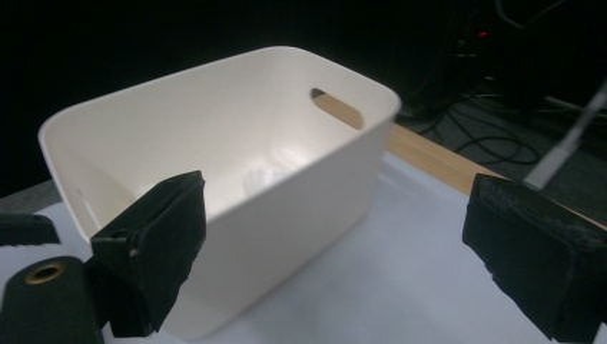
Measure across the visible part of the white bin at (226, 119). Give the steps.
Physical span ≈ 22.1 cm
Opposite edges: (170, 75), (310, 257)
Span in the image = sqrt((310 - 170)^2 + (257 - 75)^2) = 230 px
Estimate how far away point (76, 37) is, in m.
0.958
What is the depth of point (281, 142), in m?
0.429
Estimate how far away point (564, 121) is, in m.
1.614
